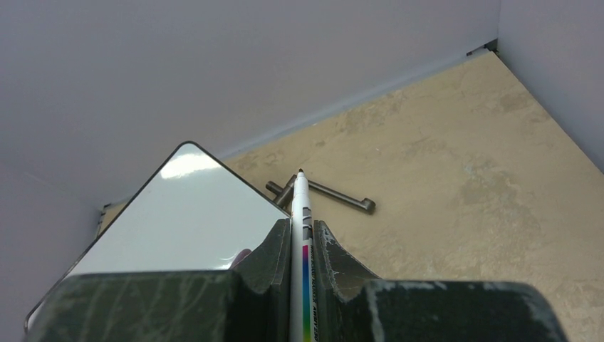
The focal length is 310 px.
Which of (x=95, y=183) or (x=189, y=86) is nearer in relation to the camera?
(x=189, y=86)

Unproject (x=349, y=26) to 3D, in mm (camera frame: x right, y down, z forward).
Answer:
(81, -291, 600)

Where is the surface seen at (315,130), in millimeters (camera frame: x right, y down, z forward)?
(19, -107, 732)

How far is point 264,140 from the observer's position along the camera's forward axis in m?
0.794

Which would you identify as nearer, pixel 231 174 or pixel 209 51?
pixel 231 174

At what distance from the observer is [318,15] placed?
1.899 ft

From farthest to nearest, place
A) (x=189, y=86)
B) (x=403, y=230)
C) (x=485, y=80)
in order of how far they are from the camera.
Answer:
(x=189, y=86), (x=485, y=80), (x=403, y=230)

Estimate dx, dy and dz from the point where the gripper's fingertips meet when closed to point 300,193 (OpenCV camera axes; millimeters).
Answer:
(-2, -17, 16)

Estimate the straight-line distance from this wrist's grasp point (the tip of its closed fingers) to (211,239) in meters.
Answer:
0.438

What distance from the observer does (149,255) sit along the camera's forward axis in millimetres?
536

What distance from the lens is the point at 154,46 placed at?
0.593 m

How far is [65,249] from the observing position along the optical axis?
0.845 metres

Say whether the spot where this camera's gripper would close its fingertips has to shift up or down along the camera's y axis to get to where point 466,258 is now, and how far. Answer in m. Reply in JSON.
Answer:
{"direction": "down", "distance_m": 0.097}

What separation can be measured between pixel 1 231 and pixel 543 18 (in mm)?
1193

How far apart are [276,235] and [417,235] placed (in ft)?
1.422

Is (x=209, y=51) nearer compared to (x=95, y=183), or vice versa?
(x=209, y=51)

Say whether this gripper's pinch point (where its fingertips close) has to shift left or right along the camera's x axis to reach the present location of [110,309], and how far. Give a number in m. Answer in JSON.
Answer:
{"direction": "left", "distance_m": 0.018}

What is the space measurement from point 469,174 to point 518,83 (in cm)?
21.5

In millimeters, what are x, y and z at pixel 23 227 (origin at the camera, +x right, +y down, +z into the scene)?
(-720, 132, 773)

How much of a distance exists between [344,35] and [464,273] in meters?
0.480

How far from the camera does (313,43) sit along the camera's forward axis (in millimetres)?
621

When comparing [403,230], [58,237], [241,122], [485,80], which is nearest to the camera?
[403,230]

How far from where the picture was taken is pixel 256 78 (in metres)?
0.672

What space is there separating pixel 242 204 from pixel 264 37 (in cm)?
32.6

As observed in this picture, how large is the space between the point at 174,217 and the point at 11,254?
0.516 meters

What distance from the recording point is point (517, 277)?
0.412 m

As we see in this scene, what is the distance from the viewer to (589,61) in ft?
1.380
